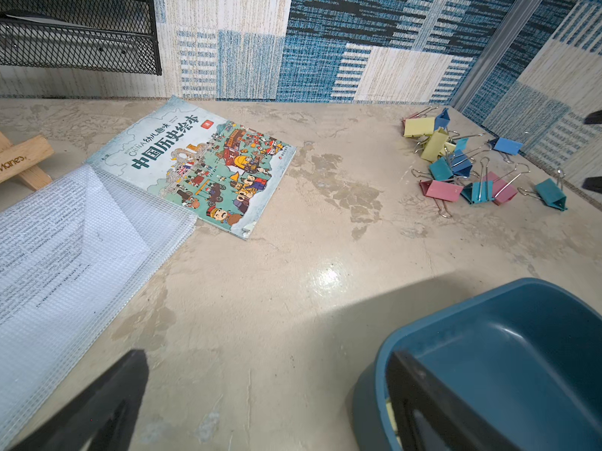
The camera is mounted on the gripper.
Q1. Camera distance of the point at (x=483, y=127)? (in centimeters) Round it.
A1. 71

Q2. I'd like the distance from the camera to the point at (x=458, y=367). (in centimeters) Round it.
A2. 25

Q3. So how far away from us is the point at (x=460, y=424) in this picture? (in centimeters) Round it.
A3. 7

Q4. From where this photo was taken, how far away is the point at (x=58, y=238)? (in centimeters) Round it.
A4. 21

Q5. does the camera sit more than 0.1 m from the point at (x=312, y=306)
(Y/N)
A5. Y

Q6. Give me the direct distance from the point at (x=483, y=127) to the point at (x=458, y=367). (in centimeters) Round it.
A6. 67

